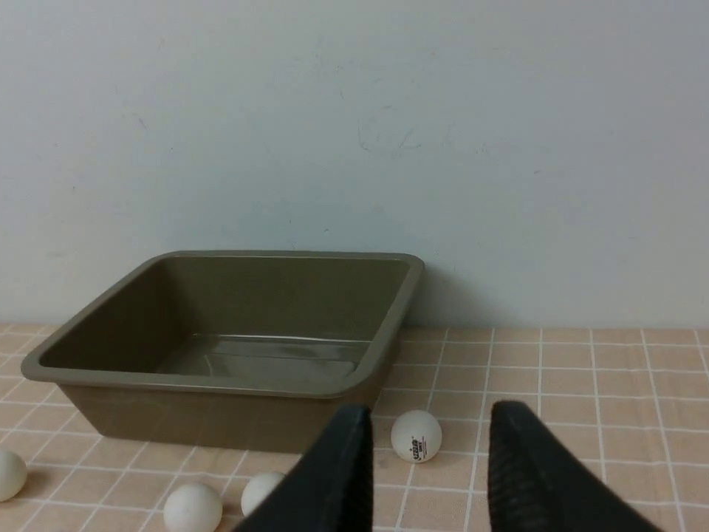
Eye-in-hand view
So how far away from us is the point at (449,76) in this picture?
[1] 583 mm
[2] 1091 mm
[1]
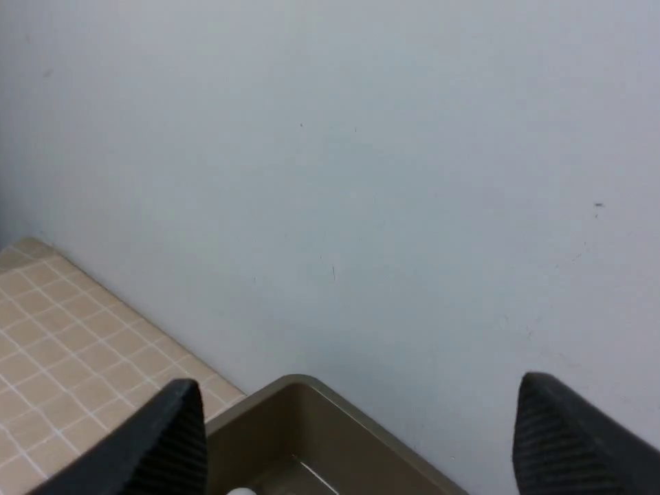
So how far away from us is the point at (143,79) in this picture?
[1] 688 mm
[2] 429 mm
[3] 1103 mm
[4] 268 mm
[1]
